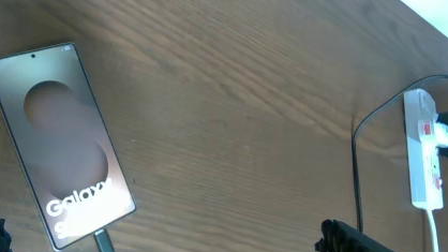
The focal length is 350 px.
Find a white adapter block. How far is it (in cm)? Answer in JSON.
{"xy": [431, 135], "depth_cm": 57.1}
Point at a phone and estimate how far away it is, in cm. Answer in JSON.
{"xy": [38, 77], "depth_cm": 28.9}
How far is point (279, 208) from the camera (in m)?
0.414
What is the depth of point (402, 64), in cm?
66.0
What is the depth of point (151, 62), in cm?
36.3
